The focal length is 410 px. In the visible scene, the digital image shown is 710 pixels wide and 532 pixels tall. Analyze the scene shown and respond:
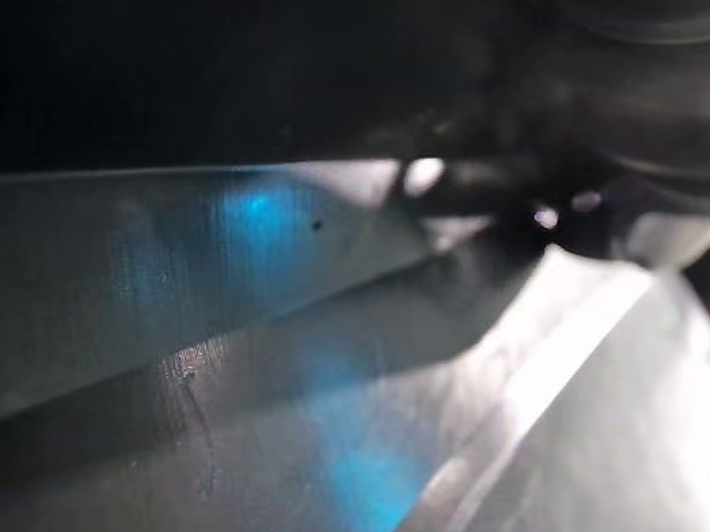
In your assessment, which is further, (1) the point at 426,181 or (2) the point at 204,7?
(1) the point at 426,181

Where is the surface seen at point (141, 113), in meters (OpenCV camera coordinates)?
(-0.026, -0.019, 0.053)

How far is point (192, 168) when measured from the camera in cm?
6.3

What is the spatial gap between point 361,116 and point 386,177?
0.018 m

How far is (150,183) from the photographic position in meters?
0.059

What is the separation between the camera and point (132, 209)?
5.7cm

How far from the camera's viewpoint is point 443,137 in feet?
0.263

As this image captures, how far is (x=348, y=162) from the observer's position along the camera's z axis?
79mm

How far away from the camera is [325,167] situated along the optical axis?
76 mm

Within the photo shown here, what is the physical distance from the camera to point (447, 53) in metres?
0.061

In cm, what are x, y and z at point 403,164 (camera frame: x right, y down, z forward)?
(1.0, -2.1, 8.5)

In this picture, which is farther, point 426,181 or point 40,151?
point 426,181

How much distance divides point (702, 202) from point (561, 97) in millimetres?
34

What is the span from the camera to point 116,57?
5.1 cm

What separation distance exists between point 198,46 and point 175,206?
0.021 metres

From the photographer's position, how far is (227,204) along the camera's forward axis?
65 mm

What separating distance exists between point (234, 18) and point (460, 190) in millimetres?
72

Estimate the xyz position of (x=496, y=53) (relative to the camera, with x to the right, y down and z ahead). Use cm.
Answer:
(2.2, -3.3, 6.2)

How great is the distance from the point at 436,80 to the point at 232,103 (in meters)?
0.032
